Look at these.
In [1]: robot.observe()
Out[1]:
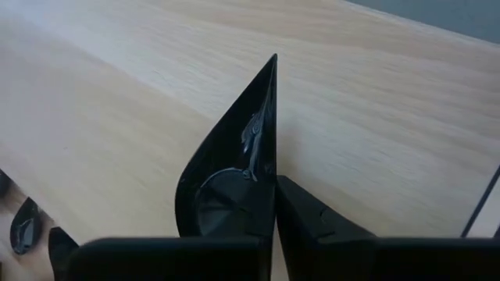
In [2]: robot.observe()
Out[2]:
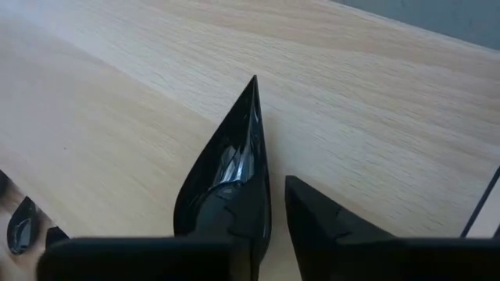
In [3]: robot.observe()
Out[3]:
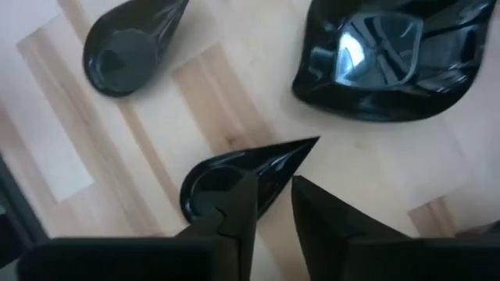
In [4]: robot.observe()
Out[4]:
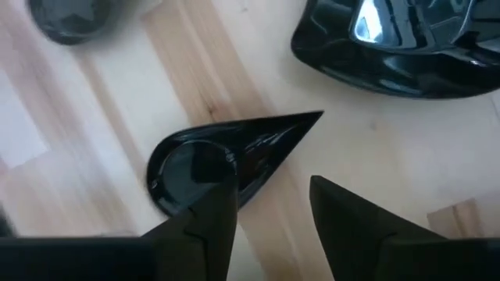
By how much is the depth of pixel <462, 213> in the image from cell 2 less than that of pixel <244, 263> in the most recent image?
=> 1.9 inches.
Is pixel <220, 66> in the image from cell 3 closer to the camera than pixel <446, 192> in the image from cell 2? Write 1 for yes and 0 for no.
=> 0
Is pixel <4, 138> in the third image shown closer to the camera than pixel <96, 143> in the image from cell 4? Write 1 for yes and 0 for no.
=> 0
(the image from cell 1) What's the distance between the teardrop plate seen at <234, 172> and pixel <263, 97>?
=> About 1.4 inches.
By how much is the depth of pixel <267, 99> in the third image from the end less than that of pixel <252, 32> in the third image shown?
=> 1.0 inches.
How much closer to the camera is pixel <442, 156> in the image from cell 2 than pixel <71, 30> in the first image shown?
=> 3.1 inches.
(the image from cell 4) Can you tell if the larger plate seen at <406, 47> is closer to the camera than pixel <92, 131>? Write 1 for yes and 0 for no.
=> 1
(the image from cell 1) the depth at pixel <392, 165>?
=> About 4.4 inches.
